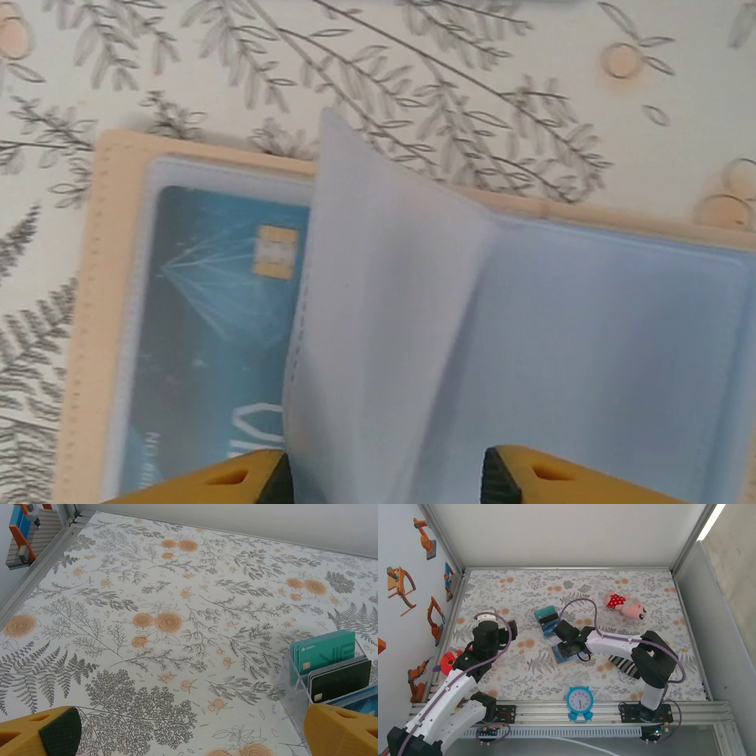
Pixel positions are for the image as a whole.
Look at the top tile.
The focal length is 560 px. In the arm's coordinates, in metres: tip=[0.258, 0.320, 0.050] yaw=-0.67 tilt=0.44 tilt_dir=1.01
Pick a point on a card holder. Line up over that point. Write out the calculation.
Card holder: pixel (82, 332)
Spot straight below the gripper: (395, 430)
Offset right in the image: about -0.075 m
Offset up in the image: about 0.020 m
Image right, in the arm's axes = (cos(yaw), sin(yaw)) = (cos(-0.67), sin(-0.67)) = (0.784, -0.621)
Image up, in the arm's axes = (-sin(yaw), cos(yaw)) = (0.621, 0.784)
Move = offset right * image right + offset up * image up = -0.075 * (0.784, -0.621) + 0.020 * (0.621, 0.784) = (-0.046, 0.062) m
Goal = tip + move = (0.258, 0.320) + (-0.046, 0.062) = (0.212, 0.382) m
Length of the move = sqrt((-0.046)^2 + 0.062^2) = 0.077 m
Lined up before moving (within 0.02 m)? 0.077 >= 0.02, so no
